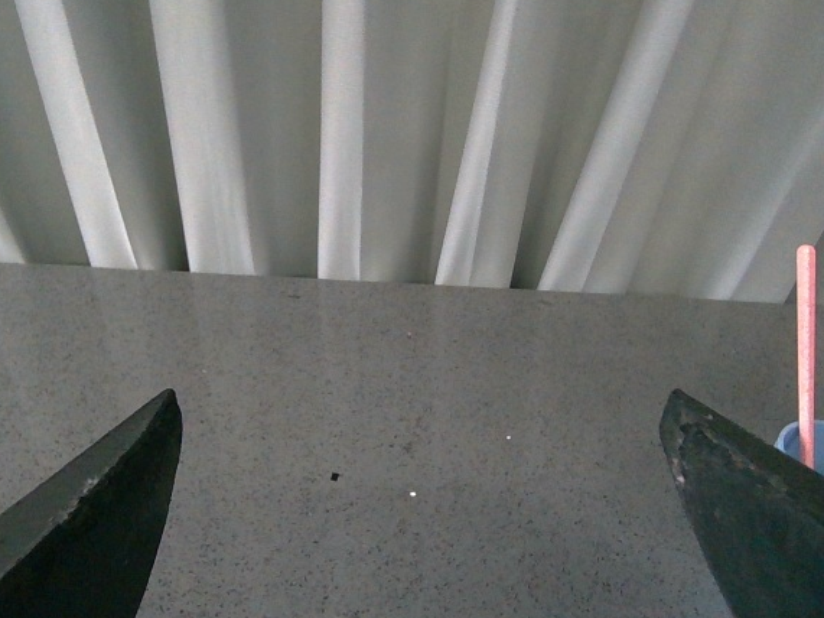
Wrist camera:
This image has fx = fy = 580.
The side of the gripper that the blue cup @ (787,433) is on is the right.
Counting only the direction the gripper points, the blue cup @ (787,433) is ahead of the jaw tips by 17.3 centimetres.
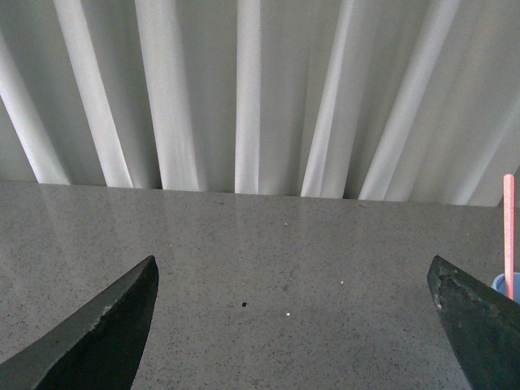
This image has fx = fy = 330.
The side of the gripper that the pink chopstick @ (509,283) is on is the right.
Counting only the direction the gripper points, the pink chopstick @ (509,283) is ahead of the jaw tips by 14.9 centimetres.
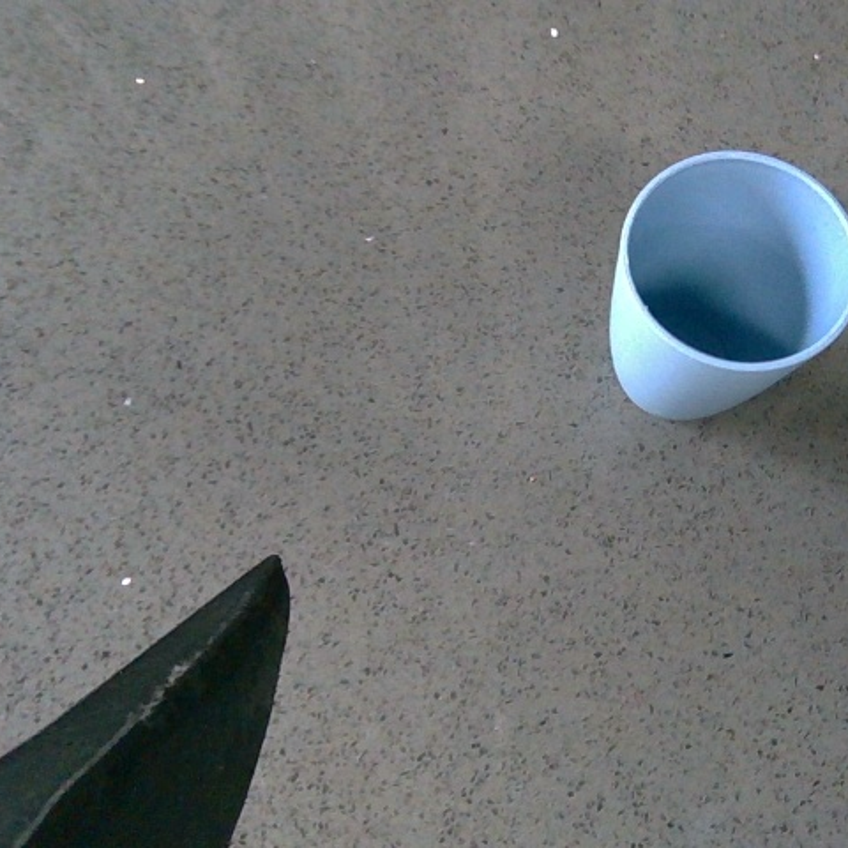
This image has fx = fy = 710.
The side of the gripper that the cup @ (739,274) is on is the right.
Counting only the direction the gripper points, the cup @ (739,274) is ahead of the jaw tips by 20.6 centimetres.
